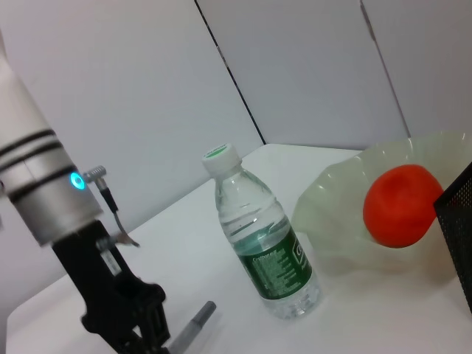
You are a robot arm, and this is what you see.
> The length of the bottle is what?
7.1 inches
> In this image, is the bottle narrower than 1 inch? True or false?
False
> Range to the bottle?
15.8 inches
